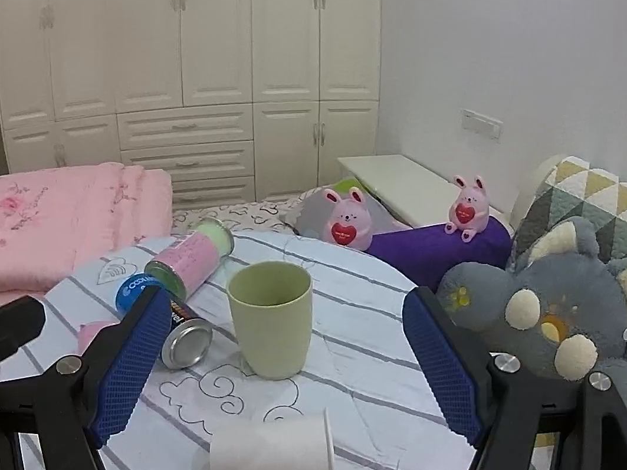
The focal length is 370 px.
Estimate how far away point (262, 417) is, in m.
0.283
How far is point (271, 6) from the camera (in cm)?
182.6
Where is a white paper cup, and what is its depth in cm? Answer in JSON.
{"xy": [290, 454], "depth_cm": 19.7}
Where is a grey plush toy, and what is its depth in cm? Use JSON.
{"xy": [568, 313], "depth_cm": 53.9}
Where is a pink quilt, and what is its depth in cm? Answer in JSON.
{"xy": [25, 230], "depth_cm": 89.9}
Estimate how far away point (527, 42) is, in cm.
96.8
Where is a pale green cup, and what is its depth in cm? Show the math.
Position in the image: (270, 294)
Endpoints: (233, 321), (311, 319)
Span in the image = √((311 − 233)² + (321 − 319)²) = 78 px
Actual span ≈ 6.9 cm
Distance = focal length × actual span / span in the image = 370 × 6.9 / 78 = 32.7 cm
